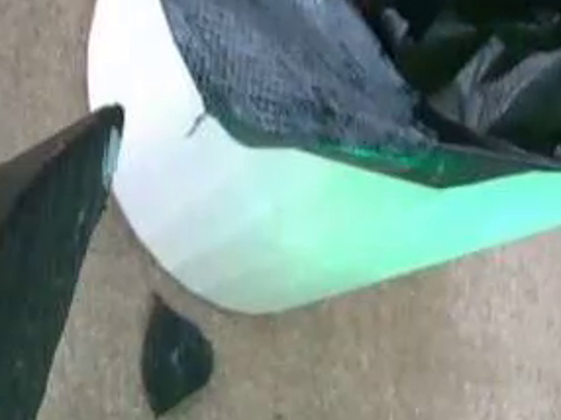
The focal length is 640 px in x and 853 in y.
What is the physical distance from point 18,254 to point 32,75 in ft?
0.96

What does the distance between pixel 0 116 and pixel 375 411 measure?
283 millimetres

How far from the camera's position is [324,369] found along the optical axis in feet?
1.44

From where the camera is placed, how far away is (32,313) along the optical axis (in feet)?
0.32

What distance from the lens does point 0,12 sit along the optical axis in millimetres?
357

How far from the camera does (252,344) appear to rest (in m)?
0.41

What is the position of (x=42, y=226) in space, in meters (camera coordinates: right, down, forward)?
(-0.036, 0.002, 0.100)

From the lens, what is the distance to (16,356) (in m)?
0.09

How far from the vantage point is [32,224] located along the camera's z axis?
9.8 centimetres

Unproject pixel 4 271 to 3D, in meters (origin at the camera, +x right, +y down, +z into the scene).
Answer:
(-0.037, 0.006, 0.090)

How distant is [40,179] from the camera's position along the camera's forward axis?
99mm

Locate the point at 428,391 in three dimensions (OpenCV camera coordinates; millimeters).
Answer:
(115, 103, 494)

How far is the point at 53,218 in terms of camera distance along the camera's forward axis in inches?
4.08

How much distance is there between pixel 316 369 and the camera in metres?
0.44

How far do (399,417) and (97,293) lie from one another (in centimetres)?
23.1
